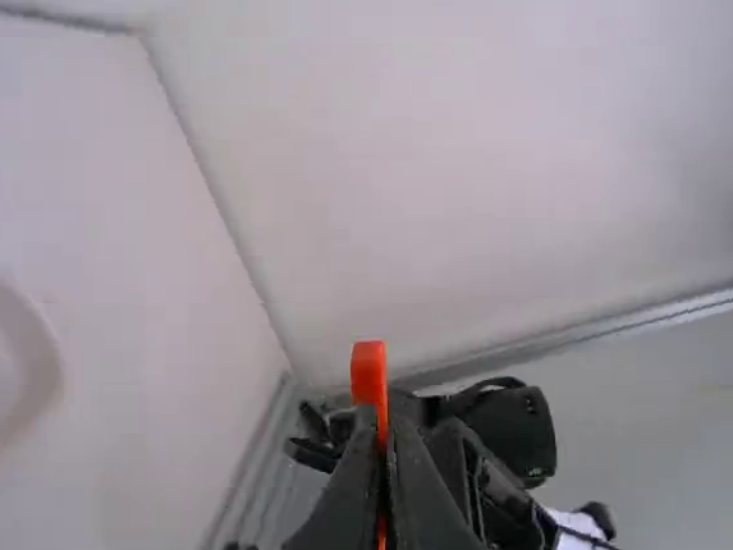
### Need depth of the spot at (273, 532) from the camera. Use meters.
0.755 meters

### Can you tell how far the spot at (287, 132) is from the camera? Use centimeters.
92.0 centimeters

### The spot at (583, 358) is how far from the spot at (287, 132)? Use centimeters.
72.1 centimeters

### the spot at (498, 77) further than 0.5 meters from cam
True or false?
true

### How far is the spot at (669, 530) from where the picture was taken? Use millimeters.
993 millimeters

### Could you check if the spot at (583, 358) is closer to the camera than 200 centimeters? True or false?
true

